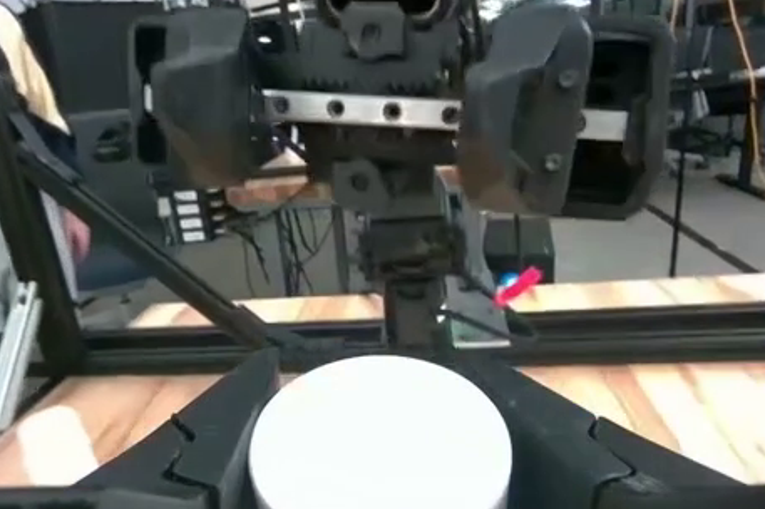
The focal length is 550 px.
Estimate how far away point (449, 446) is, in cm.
7.8
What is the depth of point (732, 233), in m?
2.870
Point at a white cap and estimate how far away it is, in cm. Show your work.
Location: (382, 456)
Endpoints: (251, 473), (509, 473)
Span in pixels = 509 - 251 = 258 px
True span ≈ 3.5 cm
Depth = focal length * true span / span in pixels = 550 * 3.5 / 258 = 7.5 cm
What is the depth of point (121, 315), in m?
0.680
